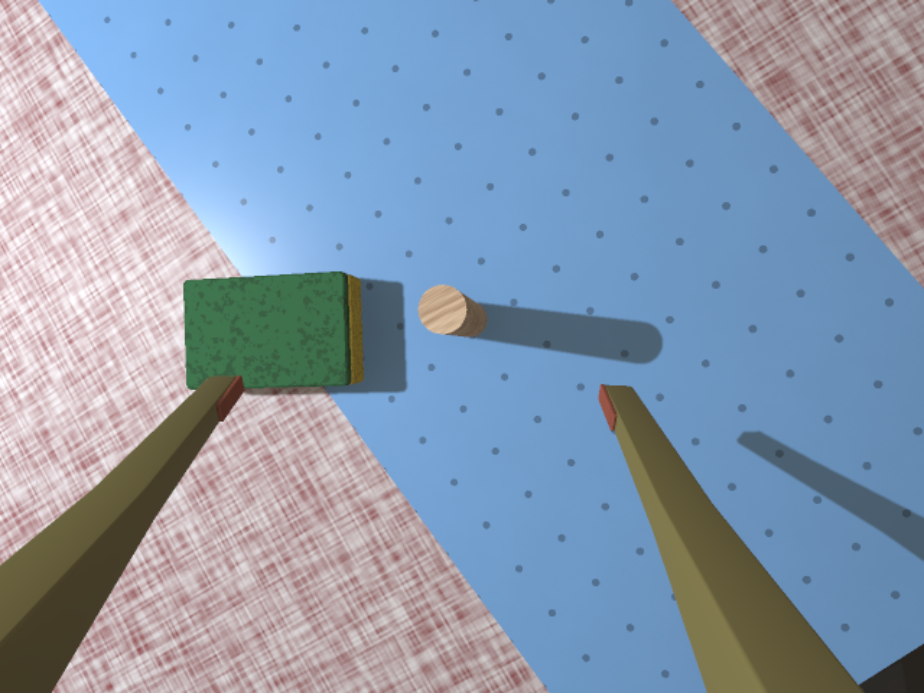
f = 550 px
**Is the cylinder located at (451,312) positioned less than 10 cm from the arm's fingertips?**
Yes

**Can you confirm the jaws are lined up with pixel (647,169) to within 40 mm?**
No

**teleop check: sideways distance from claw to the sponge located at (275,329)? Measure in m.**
0.08 m left

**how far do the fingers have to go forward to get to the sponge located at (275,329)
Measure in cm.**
13 cm

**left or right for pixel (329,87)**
Left

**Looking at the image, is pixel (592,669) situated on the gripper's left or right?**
Right

